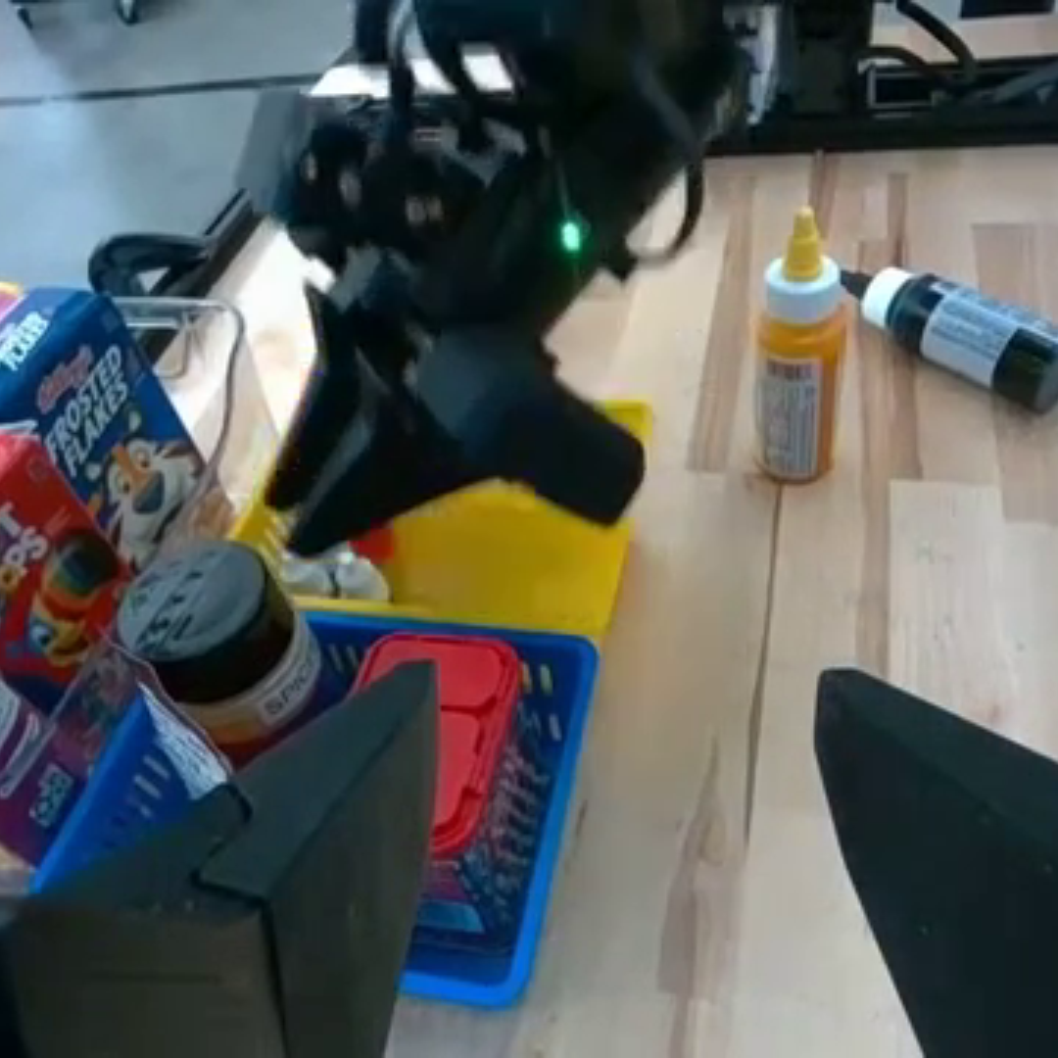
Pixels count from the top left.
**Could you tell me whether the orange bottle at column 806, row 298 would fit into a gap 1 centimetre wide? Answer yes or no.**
No

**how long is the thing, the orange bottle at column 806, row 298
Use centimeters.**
11.0

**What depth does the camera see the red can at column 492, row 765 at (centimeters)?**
25.4

